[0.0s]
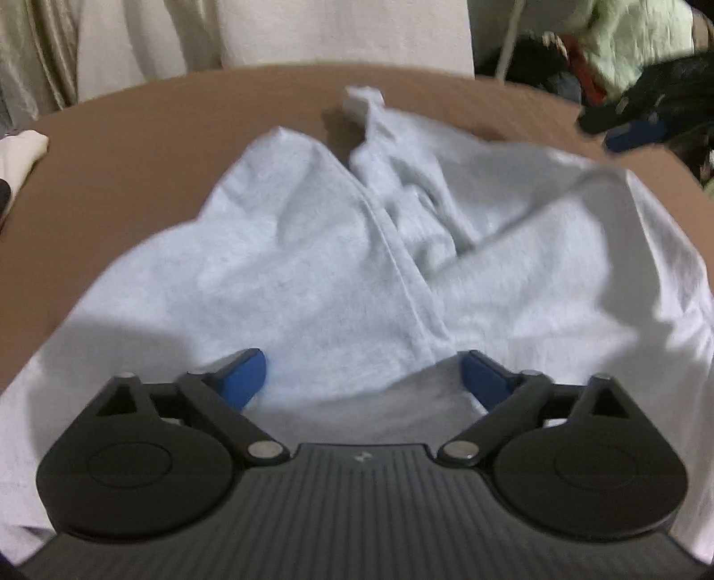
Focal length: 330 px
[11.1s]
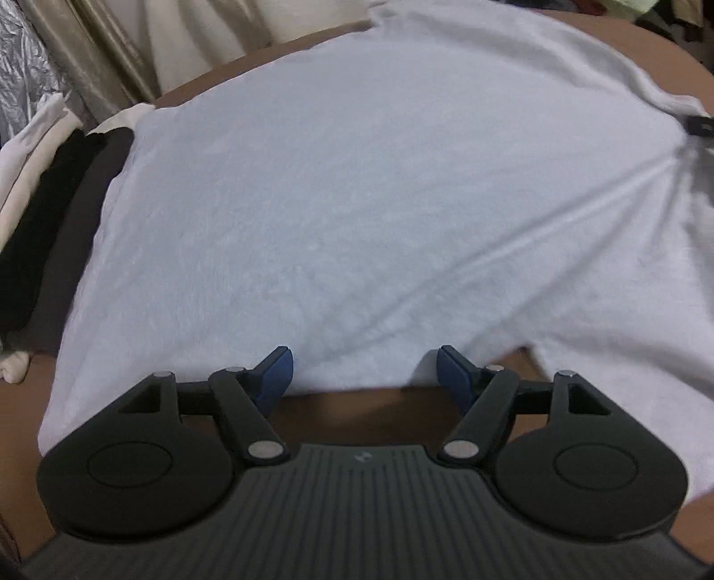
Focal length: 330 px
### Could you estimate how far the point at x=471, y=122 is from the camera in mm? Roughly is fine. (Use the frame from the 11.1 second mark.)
approximately 220 mm

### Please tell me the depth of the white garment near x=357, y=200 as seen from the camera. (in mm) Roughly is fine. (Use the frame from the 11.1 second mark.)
approximately 207 mm

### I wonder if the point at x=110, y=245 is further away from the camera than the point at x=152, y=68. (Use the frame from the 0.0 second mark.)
no

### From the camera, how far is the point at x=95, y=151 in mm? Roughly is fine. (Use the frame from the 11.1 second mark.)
approximately 321 mm

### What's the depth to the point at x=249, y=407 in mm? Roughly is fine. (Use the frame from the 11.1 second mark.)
approximately 80 mm

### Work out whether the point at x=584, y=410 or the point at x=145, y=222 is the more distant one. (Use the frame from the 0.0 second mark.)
the point at x=145, y=222

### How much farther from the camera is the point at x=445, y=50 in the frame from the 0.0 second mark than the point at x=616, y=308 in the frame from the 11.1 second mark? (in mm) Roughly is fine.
299 mm

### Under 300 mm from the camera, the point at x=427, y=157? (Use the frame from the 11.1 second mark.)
yes

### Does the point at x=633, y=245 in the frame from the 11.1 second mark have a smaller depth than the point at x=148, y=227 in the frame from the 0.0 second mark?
yes

